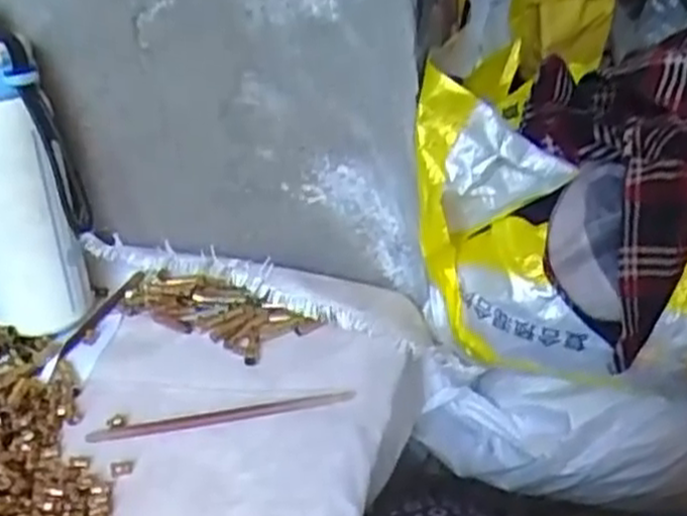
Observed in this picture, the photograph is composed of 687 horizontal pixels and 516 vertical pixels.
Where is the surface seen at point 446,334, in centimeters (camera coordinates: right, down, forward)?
(8.7, 6.4, 65.3)

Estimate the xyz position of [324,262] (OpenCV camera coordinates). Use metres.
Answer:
(-0.015, 0.003, 0.638)

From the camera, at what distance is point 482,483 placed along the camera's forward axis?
0.694 metres

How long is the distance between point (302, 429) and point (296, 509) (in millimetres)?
66

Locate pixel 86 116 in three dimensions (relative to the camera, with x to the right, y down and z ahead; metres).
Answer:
(-0.182, -0.100, 0.568)

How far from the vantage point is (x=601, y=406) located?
0.626 meters

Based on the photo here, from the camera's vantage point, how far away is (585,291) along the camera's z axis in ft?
1.823

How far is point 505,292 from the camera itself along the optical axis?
1.941 ft

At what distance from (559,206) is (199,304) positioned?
29.1cm

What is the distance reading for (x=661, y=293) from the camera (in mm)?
530

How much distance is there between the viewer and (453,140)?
1.869 ft

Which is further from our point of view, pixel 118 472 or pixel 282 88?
pixel 282 88

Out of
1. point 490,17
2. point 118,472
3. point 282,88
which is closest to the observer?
point 118,472

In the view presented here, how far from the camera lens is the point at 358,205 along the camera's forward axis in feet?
2.020

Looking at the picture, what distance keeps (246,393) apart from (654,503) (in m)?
0.351

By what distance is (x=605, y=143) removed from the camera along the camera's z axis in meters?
0.579

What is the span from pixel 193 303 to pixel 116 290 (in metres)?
0.076

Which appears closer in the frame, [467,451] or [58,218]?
[58,218]

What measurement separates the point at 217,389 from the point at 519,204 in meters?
0.259

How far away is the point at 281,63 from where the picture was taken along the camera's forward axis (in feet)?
1.776

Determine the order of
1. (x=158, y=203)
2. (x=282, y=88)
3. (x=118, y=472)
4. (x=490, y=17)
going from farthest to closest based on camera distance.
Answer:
(x=490, y=17) → (x=158, y=203) → (x=282, y=88) → (x=118, y=472)

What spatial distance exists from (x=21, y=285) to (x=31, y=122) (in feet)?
0.494
